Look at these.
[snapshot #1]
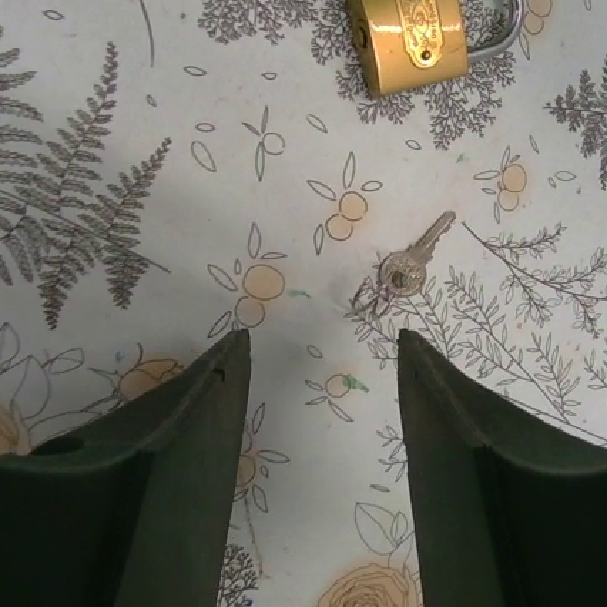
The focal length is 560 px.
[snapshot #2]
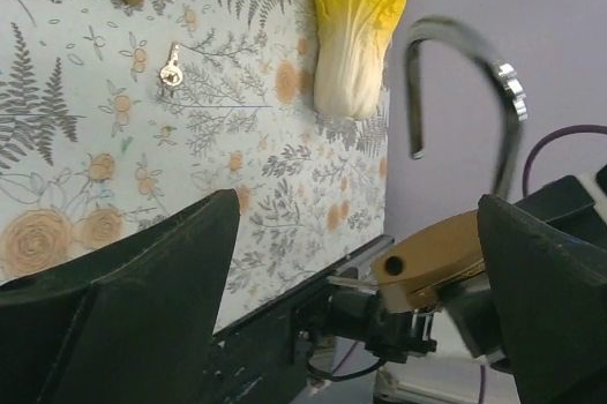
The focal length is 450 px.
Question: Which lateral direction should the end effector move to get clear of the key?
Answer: right

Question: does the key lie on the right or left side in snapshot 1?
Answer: right

